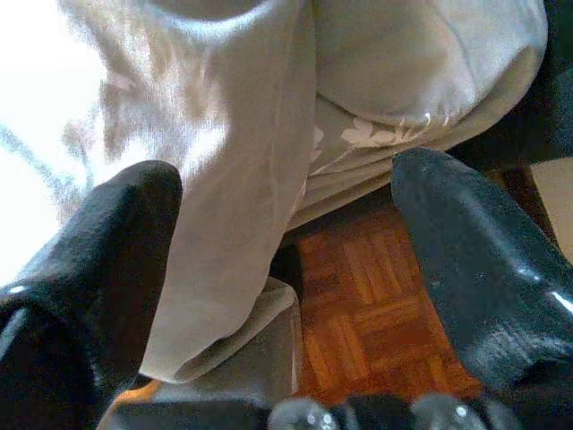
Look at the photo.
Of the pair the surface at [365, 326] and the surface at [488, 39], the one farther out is the surface at [365, 326].
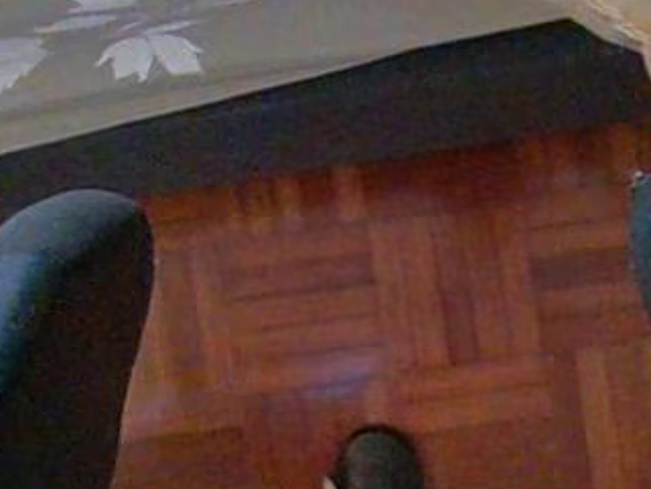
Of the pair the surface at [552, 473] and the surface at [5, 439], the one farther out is the surface at [552, 473].
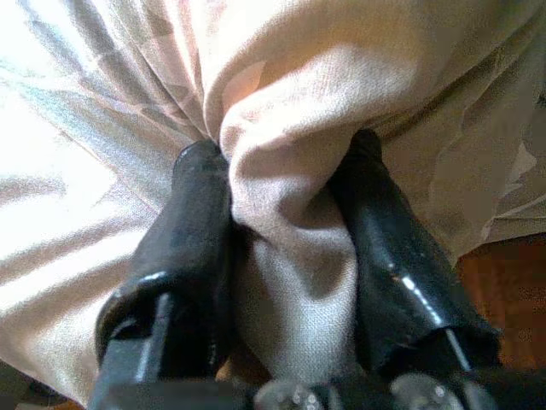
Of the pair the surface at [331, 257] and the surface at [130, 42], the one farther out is the surface at [130, 42].
